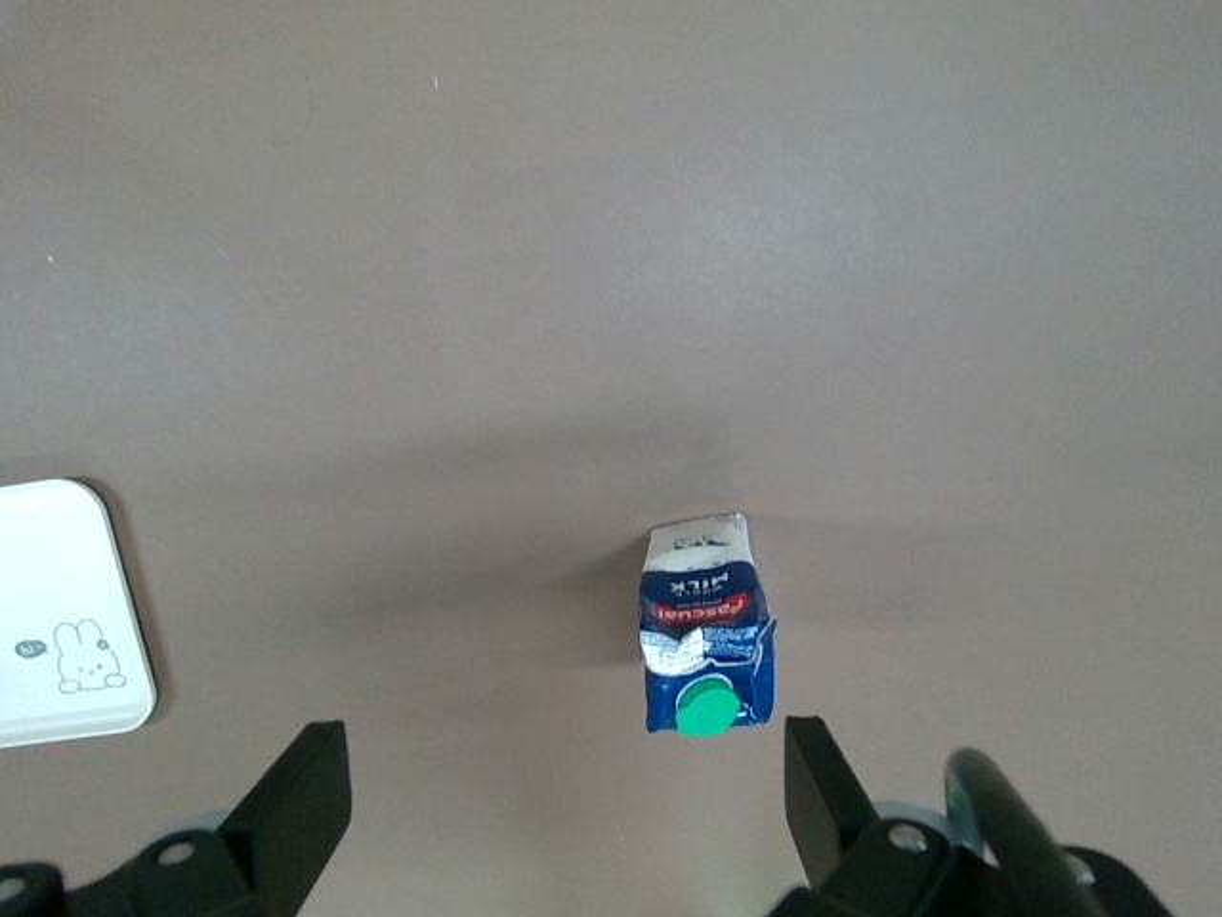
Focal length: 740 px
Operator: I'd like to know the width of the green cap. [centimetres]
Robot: ~3.3 centimeters.
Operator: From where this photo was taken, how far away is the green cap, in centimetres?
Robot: ~38.1 centimeters.
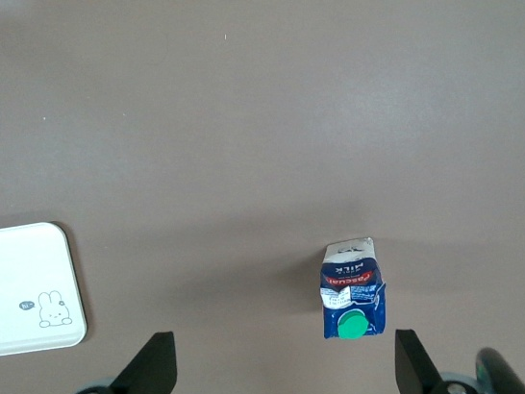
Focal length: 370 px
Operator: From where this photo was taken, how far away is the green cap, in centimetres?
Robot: ~40.2 centimeters.
